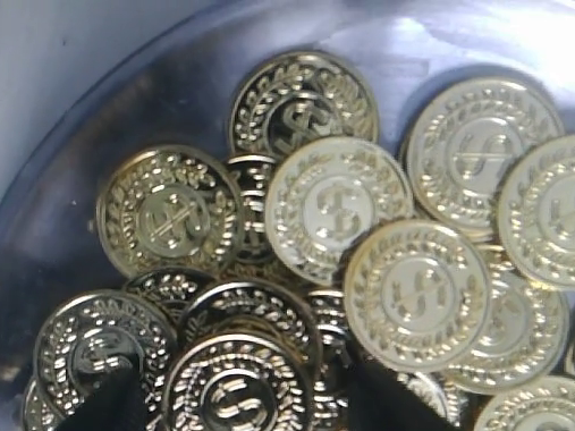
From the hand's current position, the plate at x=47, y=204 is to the left.
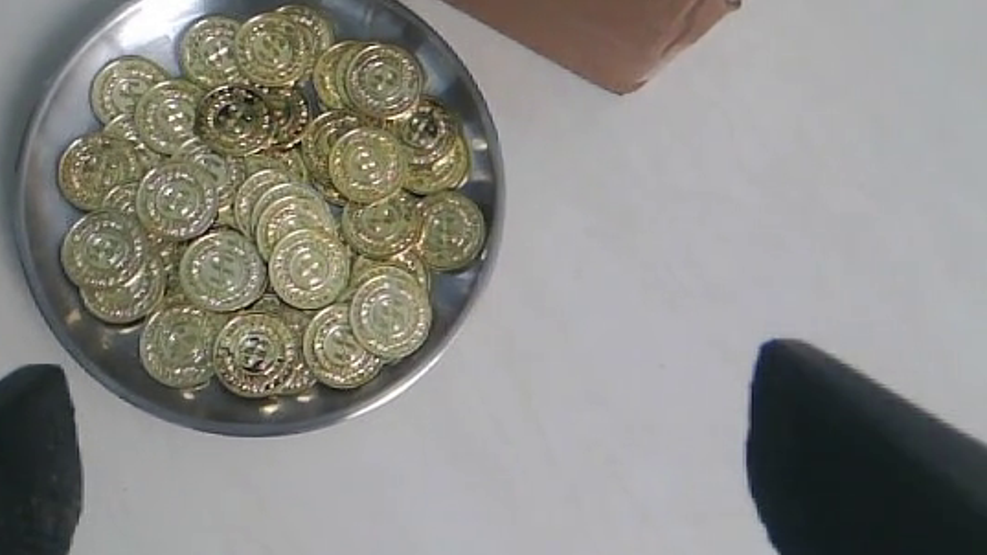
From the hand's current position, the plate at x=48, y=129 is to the left.
